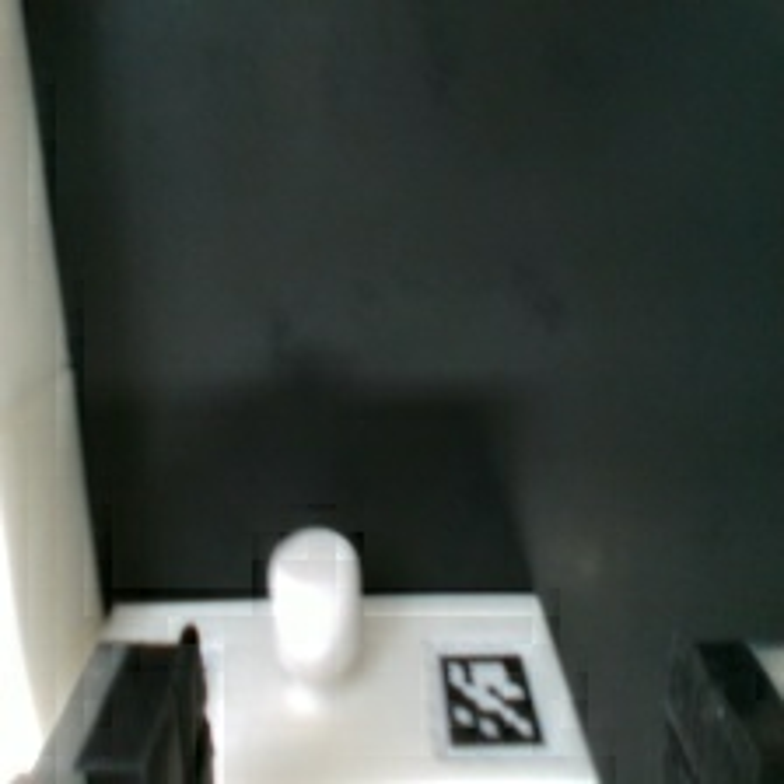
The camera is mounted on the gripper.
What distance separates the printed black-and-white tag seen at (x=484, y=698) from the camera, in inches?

5.0

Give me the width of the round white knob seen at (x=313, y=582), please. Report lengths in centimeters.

1.8

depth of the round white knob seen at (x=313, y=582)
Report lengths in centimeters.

11.8

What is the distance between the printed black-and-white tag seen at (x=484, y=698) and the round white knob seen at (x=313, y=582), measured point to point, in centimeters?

4.2

